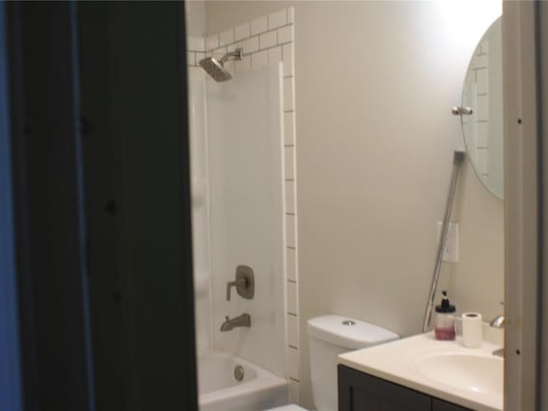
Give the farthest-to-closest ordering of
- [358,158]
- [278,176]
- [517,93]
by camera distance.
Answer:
[278,176]
[358,158]
[517,93]

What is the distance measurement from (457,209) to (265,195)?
40.1 inches

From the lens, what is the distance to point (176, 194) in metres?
0.47

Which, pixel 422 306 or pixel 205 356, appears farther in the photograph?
pixel 205 356

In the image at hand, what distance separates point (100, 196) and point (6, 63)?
0.38 feet

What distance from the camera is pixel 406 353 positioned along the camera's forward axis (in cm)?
170

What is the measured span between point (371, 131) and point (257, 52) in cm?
82

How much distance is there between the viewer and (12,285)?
44 centimetres

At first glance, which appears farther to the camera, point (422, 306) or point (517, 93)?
point (422, 306)

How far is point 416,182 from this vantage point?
76.8 inches

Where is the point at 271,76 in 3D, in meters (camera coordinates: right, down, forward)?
(-0.01, -0.57, 2.55)

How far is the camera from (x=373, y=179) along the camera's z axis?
211 cm

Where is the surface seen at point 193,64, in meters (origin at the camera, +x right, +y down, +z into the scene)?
(-0.41, -0.72, 2.97)

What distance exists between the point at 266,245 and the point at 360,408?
1.10 m

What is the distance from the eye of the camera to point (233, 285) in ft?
9.29

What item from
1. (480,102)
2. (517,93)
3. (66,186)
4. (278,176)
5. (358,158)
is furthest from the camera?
(278,176)

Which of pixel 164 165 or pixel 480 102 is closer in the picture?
pixel 164 165

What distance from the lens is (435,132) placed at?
73.9 inches

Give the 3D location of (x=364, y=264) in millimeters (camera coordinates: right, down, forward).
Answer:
(339, 223, 2175)

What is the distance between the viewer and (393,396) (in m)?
1.54

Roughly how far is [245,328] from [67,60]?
99.2 inches

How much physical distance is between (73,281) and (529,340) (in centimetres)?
69

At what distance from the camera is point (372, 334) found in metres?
2.01
